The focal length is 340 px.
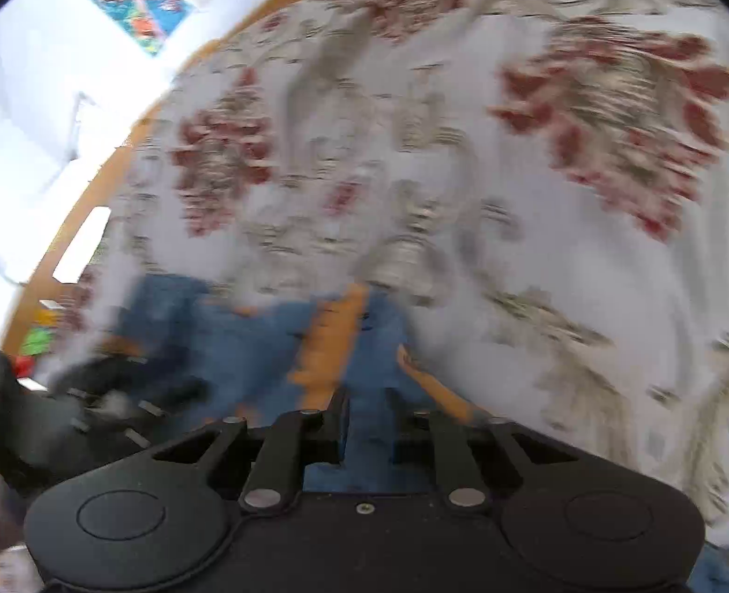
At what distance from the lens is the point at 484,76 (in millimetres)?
194

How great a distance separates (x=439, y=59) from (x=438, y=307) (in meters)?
0.222

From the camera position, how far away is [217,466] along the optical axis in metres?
0.062

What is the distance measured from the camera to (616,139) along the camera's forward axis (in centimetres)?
13.2

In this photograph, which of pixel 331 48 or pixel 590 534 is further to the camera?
pixel 331 48

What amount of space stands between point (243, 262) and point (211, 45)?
1.797ft

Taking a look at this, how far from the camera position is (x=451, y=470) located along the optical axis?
0.063m

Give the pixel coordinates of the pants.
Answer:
[249, 346]

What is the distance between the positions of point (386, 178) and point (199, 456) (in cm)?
19.8

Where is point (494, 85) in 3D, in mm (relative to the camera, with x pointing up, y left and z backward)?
(139, -84, -187)

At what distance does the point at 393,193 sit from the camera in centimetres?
21.1

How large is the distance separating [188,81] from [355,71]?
0.259 meters

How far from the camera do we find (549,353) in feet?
0.434

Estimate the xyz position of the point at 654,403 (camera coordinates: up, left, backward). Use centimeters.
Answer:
(-3.9, -10.9, -9.2)

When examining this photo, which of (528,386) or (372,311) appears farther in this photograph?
(372,311)

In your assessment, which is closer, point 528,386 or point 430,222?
point 528,386

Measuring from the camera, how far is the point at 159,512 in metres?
0.044

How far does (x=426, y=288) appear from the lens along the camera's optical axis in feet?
0.623
